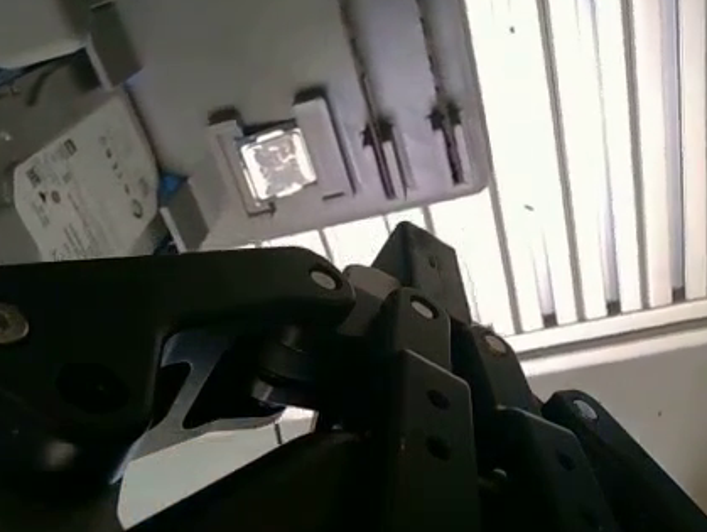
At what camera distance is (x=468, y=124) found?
1.137 feet

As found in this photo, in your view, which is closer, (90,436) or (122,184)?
(90,436)

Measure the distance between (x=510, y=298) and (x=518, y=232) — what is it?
46 mm

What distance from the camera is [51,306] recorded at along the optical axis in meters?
0.080

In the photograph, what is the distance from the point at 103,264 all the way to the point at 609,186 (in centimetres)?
33.1

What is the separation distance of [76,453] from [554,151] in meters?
0.332

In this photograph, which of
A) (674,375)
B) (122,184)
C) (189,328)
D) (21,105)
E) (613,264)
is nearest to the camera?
(189,328)

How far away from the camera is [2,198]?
249 millimetres

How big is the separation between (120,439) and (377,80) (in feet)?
0.960

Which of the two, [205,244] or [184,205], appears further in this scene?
[205,244]

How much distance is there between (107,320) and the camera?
0.272 ft

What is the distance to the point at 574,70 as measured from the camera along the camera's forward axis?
337mm

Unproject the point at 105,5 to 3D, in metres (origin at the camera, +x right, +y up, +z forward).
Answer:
(-0.116, 0.122, 0.322)

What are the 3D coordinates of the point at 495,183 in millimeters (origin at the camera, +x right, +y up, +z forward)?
(80, 46, 372)

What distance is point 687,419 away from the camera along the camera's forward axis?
453mm

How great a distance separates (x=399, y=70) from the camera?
0.334 meters

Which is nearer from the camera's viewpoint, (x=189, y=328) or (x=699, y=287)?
(x=189, y=328)

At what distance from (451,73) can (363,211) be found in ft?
0.293

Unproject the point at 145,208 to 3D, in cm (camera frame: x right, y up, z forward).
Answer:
(-10.4, 2.9, 34.2)

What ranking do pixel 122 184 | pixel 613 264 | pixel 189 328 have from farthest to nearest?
pixel 613 264
pixel 122 184
pixel 189 328

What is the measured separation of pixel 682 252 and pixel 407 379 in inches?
13.83

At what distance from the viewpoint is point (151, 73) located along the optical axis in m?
0.345

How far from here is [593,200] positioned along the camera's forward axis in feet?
1.217
